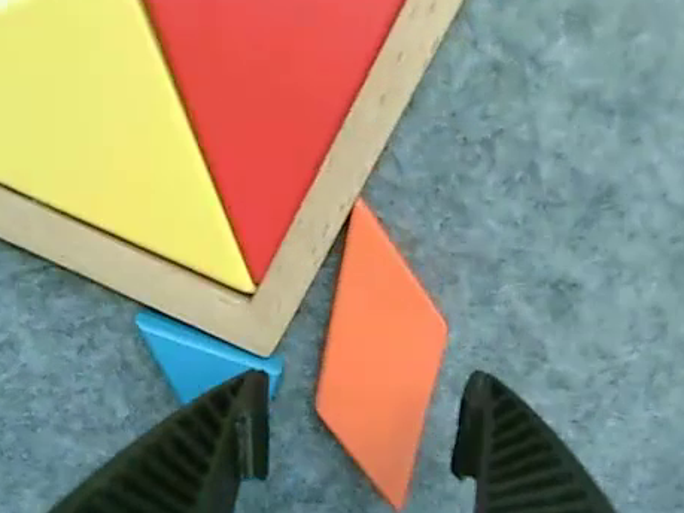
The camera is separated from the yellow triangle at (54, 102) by 12.8 centimetres.
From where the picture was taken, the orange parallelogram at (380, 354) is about 14.6 centimetres away.
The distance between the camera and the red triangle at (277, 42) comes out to 12.6 centimetres.
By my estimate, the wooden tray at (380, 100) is 13.0 centimetres from the camera.
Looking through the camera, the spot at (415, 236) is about 14.7 centimetres away.
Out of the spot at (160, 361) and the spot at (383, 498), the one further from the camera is the spot at (383, 498).
